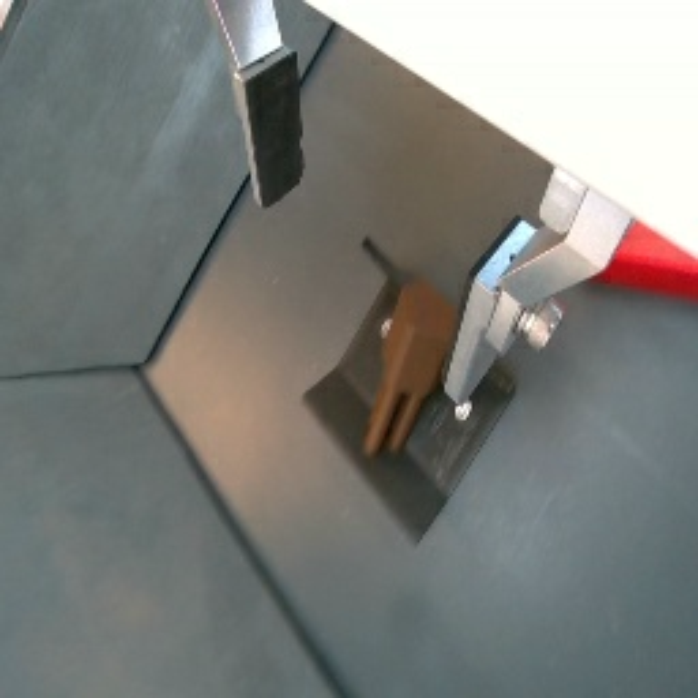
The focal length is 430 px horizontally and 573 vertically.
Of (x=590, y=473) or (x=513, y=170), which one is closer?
(x=590, y=473)

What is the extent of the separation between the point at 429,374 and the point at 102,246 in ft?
1.08

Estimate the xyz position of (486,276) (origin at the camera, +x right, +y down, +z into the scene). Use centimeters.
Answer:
(3.5, -1.3, 10.3)

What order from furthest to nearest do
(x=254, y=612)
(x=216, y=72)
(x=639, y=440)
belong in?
(x=216, y=72)
(x=254, y=612)
(x=639, y=440)

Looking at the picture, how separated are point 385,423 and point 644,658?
0.646 ft

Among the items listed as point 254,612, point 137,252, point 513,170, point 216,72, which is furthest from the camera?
point 137,252

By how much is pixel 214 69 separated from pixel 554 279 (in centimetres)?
38.2

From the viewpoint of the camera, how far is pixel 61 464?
0.39 metres

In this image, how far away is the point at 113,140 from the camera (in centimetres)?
38.5

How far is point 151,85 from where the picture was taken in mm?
379

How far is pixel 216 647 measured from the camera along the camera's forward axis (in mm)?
333

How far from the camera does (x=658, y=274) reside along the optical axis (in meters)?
0.26

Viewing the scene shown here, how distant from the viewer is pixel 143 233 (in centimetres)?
41.0

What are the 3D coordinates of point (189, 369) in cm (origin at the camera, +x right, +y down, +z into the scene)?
(-15.3, 1.5, 42.8)

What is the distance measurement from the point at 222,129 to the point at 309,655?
0.36 metres

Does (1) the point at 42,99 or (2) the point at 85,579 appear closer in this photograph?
(2) the point at 85,579

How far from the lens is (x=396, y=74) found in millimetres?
372

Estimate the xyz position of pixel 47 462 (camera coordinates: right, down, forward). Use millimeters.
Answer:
(-268, 78, 385)

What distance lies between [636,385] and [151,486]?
1.298ft

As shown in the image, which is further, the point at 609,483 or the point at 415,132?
the point at 415,132

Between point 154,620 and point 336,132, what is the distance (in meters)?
0.35

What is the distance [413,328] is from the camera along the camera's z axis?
0.820ft

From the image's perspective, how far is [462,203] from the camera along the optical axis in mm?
340
